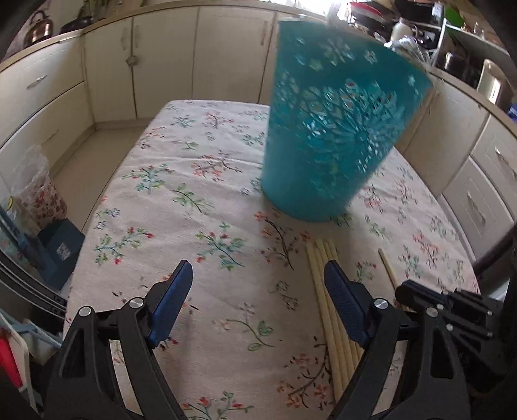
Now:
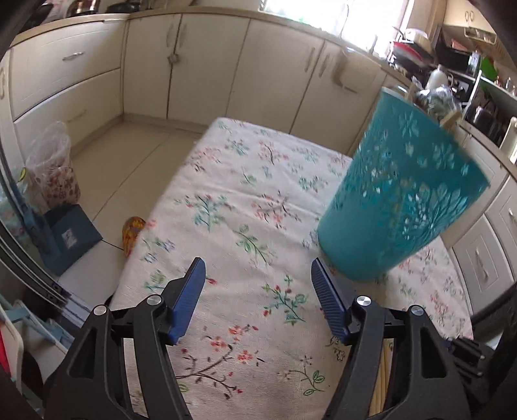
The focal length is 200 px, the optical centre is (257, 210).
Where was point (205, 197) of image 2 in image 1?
[148, 168]
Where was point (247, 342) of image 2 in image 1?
hidden
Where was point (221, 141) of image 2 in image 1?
[167, 120]
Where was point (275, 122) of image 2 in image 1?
[242, 99]
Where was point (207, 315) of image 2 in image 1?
[144, 266]
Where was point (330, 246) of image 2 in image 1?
[272, 191]
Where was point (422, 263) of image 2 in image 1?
[397, 202]
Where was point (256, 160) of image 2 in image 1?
[199, 129]
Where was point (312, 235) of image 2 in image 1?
[253, 183]
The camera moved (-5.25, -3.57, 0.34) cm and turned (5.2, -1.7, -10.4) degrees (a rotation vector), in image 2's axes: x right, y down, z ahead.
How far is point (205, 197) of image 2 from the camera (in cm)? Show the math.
In image 1: (148, 168)
Lens distortion: too large to triangulate
Depth by eye ≈ 19.6 cm
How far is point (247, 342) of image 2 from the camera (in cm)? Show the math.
In image 1: hidden, so can't triangulate
Depth by eye ≈ 11.5 cm
